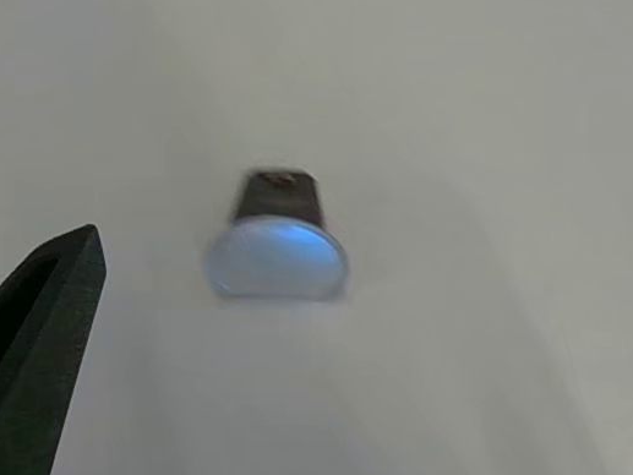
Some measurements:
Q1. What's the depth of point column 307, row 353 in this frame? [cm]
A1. 25.6

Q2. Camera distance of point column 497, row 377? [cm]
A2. 25.5

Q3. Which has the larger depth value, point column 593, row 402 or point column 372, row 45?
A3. point column 372, row 45

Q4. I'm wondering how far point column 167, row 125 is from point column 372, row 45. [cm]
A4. 8.0

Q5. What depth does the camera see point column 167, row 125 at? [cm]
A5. 28.2

